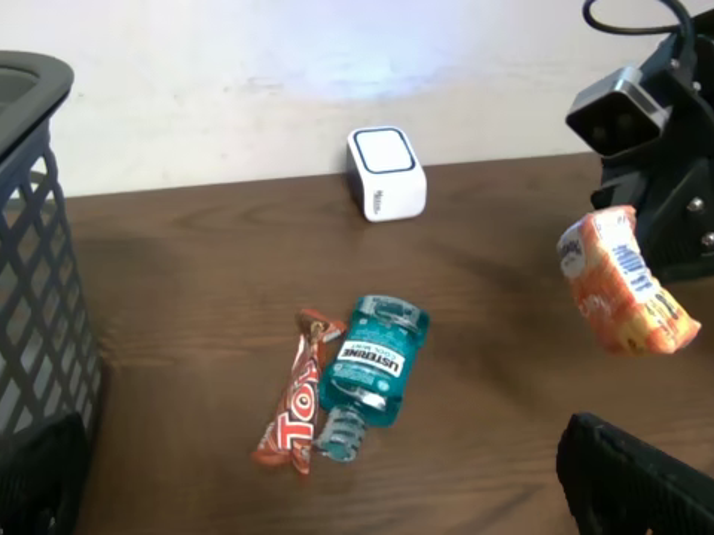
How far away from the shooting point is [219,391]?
43.3cm

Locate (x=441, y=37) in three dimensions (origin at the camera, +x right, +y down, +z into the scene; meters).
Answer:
(0.116, -0.322, 0.684)

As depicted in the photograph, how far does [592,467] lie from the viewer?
8.6 cm

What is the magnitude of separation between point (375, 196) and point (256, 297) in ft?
0.70

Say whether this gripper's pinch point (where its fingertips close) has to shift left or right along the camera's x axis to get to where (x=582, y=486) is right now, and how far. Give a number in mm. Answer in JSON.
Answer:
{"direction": "right", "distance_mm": 49}

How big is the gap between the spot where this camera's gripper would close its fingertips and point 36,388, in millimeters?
246

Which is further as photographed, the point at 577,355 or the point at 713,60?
the point at 577,355

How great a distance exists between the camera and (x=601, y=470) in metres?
0.08

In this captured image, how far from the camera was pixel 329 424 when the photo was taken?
0.39m

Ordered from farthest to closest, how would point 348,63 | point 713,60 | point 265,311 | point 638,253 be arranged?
1. point 348,63
2. point 265,311
3. point 713,60
4. point 638,253

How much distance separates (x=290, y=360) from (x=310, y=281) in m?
0.12

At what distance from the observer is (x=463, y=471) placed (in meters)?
0.39

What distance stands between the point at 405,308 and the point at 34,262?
0.32 meters

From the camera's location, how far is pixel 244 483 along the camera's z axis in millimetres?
369

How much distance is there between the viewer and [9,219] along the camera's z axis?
246 mm

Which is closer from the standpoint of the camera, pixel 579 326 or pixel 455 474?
pixel 455 474

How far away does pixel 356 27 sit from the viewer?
2.114 ft

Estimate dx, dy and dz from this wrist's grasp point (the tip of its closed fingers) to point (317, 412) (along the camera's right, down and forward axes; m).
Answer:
(-0.026, 0.089, 0.312)

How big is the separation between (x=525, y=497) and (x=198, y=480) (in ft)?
0.84

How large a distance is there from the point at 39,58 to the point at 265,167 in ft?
1.47

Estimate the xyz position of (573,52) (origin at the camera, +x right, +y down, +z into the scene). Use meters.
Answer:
(0.325, -0.325, 0.751)

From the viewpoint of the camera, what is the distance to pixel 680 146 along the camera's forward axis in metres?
0.30

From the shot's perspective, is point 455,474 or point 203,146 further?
point 203,146

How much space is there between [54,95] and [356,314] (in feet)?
1.03

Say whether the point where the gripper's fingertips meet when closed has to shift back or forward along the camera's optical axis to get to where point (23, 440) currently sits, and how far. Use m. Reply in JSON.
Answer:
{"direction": "back", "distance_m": 0.021}

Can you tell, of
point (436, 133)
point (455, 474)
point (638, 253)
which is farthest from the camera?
point (436, 133)

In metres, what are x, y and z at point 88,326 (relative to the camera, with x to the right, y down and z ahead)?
(-0.210, 0.046, 0.361)
